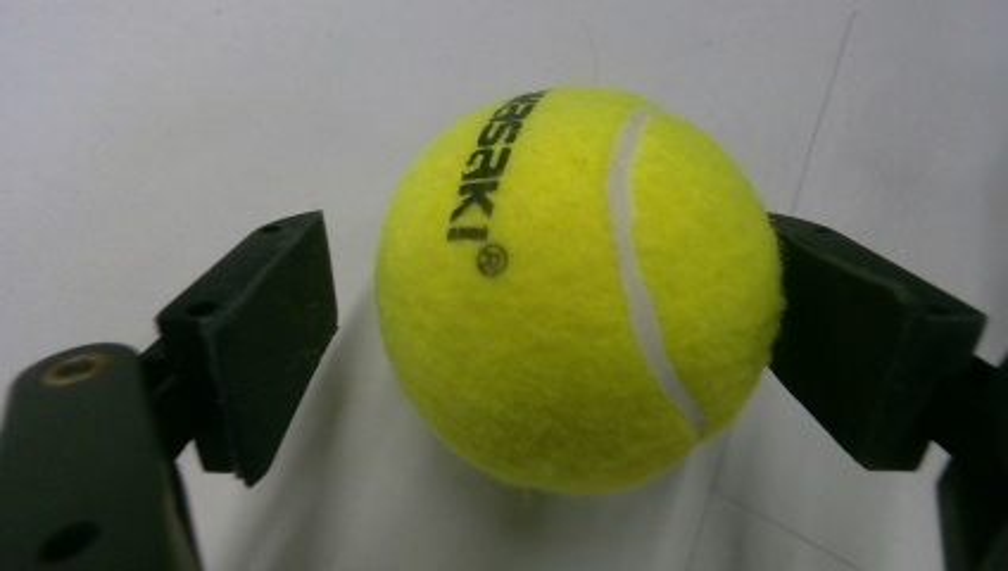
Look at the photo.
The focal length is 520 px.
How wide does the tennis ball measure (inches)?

about 2.1 in

